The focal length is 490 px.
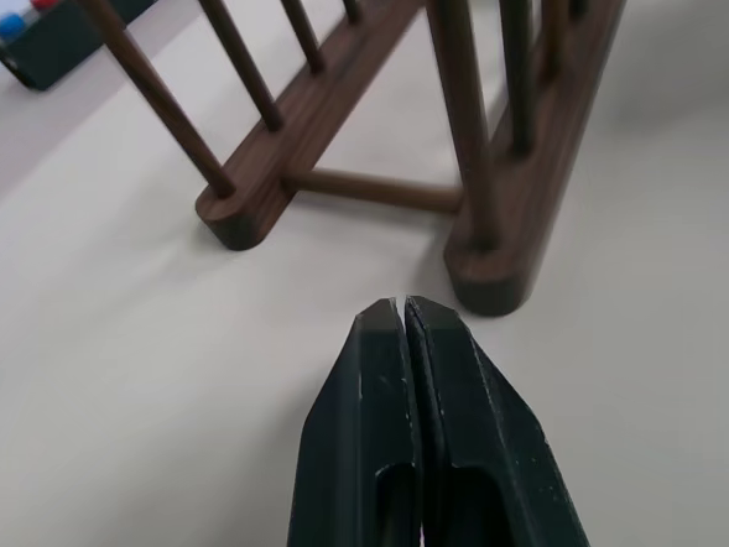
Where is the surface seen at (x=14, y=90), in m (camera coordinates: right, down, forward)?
(-0.321, -0.168, 0.435)

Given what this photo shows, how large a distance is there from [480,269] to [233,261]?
0.344ft

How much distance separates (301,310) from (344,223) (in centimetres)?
4.1

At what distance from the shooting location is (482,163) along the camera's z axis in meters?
0.121

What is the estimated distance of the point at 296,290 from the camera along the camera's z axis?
6.96 inches

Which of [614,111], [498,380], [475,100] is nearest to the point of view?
[498,380]

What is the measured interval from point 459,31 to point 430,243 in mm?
85

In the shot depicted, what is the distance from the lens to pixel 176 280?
0.201 meters

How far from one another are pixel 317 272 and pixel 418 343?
0.107 meters

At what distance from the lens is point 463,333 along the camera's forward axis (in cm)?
7.9

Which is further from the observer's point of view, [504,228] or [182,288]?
[182,288]

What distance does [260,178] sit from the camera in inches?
7.84

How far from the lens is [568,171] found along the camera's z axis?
167mm

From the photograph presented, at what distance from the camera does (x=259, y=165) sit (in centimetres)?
20.5

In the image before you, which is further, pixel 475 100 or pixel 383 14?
pixel 383 14

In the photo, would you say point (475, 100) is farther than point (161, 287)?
No

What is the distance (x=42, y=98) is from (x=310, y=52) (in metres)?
0.303

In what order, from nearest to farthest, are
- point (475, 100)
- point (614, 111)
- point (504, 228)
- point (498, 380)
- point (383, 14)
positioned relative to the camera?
point (498, 380) < point (475, 100) < point (504, 228) < point (614, 111) < point (383, 14)

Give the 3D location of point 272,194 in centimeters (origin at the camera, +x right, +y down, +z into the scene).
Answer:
(-3.8, -3.3, 20.5)

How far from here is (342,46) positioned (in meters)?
0.247

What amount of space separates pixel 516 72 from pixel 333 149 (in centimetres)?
10.8

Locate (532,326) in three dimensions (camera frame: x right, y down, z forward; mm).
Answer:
(48, 15, 141)

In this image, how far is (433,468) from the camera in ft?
0.200
